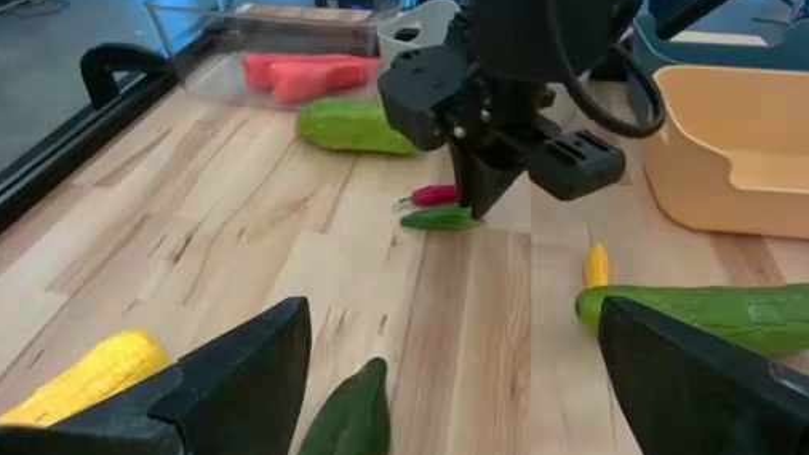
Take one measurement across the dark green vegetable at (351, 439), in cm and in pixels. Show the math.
True size ≈ 4.1 cm
Edge pixels: (307, 431), (387, 447)
Size in pixels = √((387 - 307)² + (447 - 431)²) = 82 px
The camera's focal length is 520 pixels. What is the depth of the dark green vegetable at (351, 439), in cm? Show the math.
Distance from the camera = focal length · true size / size in pixels = 520 · 4.1 / 82 = 26.0 cm
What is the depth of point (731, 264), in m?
0.374
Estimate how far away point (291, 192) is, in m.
0.438
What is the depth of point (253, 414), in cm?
7.8
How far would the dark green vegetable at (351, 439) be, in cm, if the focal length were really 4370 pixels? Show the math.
Distance from the camera = focal length · true size / size in pixels = 4370 · 4.1 / 82 = 218.5 cm
